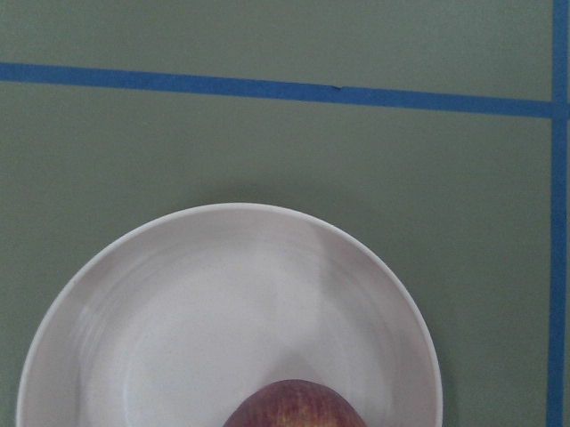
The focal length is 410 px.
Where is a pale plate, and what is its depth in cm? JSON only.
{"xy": [223, 302], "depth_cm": 22.1}
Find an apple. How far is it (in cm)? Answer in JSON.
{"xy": [294, 407], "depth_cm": 19.0}
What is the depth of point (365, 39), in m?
0.237
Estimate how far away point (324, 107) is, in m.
0.234
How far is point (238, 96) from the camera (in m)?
0.230
